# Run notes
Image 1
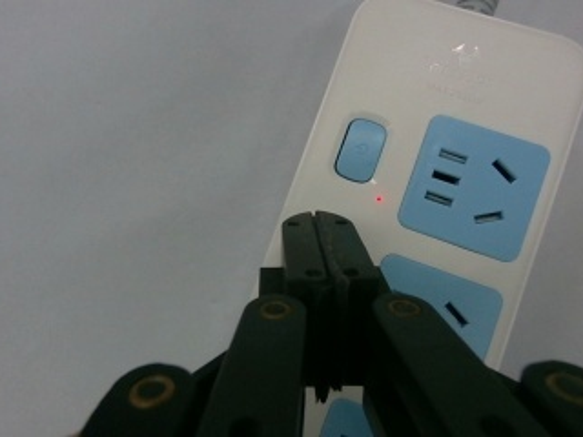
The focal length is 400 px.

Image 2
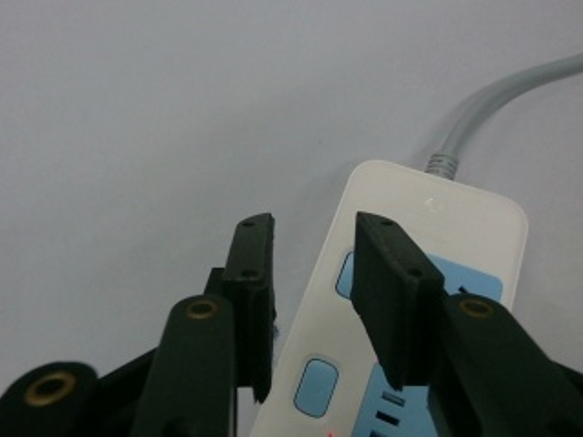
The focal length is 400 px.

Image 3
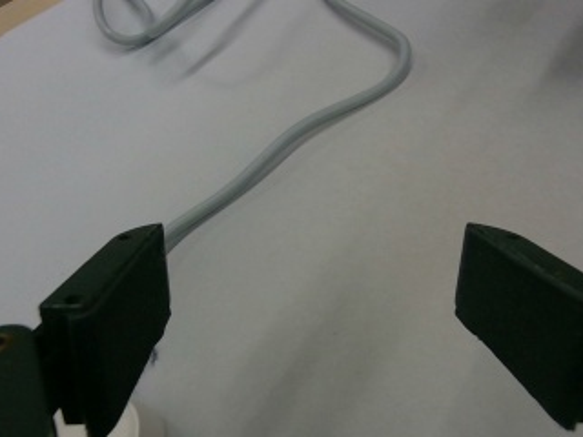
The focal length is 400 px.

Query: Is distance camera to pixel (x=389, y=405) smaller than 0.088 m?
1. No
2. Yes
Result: 1
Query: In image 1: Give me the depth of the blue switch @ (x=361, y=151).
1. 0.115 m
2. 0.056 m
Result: 1
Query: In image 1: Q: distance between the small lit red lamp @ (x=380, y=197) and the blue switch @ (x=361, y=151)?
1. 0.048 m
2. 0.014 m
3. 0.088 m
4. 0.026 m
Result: 2
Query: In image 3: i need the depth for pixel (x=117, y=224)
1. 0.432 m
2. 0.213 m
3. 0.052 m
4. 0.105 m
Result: 2
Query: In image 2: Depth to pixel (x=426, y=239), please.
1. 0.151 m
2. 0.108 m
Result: 1
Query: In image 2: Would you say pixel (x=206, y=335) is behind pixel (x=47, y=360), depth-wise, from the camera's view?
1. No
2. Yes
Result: 1
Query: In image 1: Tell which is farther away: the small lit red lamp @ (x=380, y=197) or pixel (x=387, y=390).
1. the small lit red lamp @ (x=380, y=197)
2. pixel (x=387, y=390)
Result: 1
